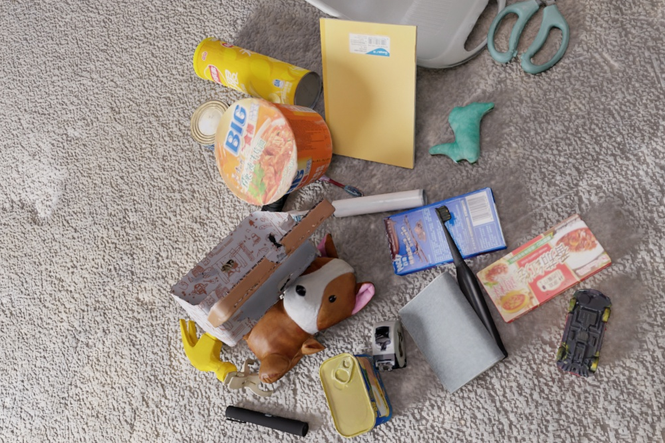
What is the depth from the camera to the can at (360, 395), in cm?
81.2
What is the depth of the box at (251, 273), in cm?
76.7
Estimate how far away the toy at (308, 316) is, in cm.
85.3
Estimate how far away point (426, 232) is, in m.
0.832
